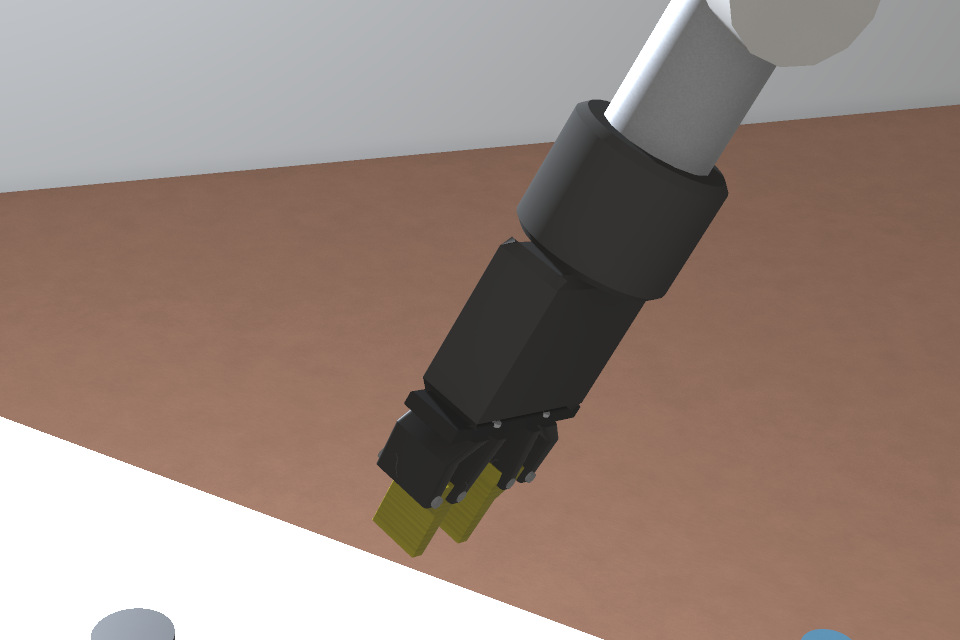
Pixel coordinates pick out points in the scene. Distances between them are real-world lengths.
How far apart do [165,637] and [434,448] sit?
0.126 m

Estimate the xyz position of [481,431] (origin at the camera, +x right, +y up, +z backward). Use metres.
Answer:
(0.001, -0.038, -0.577)

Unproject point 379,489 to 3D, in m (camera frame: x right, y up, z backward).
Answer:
(-0.167, -0.281, -2.801)

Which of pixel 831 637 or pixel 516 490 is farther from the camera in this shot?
pixel 516 490

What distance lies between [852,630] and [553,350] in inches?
81.59

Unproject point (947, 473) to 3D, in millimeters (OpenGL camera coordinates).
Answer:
(807, -265, -2912)

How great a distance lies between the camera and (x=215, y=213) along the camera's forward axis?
3711 millimetres

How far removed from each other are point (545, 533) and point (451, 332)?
2.172m

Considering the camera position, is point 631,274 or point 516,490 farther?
point 516,490

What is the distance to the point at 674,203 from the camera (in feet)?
1.783

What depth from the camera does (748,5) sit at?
51.3 cm

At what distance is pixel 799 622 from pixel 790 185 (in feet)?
5.403

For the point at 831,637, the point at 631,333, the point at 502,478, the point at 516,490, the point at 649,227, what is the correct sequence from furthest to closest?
the point at 631,333
the point at 516,490
the point at 831,637
the point at 502,478
the point at 649,227

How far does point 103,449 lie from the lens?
2.873 m

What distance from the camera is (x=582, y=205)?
54.7cm

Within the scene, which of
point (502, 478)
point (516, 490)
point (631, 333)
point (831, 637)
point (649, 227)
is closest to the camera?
point (649, 227)

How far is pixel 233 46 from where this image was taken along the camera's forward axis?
148.51 inches

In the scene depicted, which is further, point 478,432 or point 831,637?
point 831,637

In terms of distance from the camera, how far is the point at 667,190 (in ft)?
1.773

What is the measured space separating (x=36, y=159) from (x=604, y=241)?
338.0 cm

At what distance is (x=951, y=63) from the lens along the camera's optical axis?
14.482 feet

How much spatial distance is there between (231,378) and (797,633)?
1154 millimetres

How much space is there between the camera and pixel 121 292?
3.371 metres
